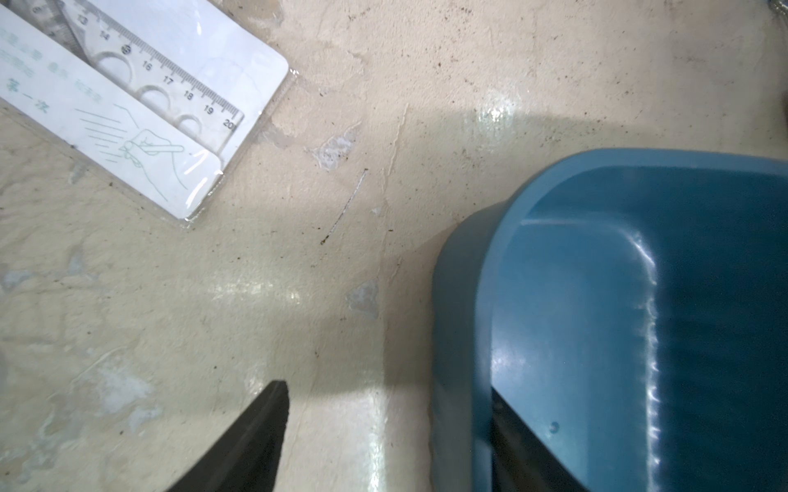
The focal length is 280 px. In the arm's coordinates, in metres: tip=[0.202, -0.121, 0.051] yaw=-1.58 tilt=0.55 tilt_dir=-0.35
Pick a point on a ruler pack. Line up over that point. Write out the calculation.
Ruler pack: pixel (149, 80)
Spot straight below the gripper: (369, 355)
Offset right in the picture ≈ -0.091 m
Offset up in the picture ≈ 0.112 m
Picture right, in the arm's axes = (cos(yaw), sin(yaw)) = (cos(-1.58), sin(-1.58)) = (-0.009, -1.000)
Picture up, in the arm's axes = (-sin(yaw), cos(yaw)) = (1.000, -0.009)
Move = offset right × picture right + offset up × picture up = -0.091 × (-0.009, -1.000) + 0.112 × (1.000, -0.009) = (0.113, 0.090) m
New position = tip + move = (0.202, -0.121) + (0.113, 0.090) = (0.315, -0.031) m
Distance to move = √(0.113² + 0.090²) = 0.144 m
Lined up to begin with (within 0.02 m)? 0.144 ≥ 0.02, so no
